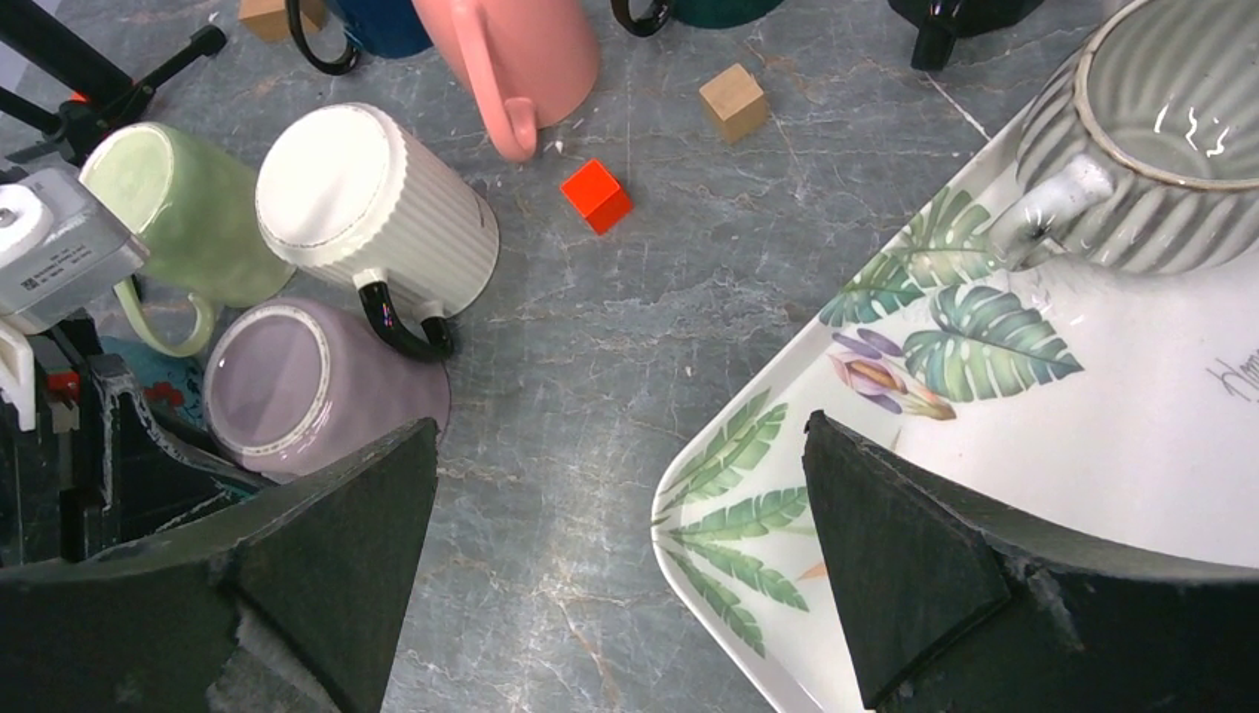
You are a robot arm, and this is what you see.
Which direction, left or right, would the lilac mug located at x=312, y=389 need to go to end up on the other side of the orange cube located at x=591, y=189 as seen by the camera?
Answer: right
If the lilac mug located at x=312, y=389 is going to bump into the orange cube located at x=591, y=189 by moving sideways, it has to move which way in the picture, right or left?
Answer: right
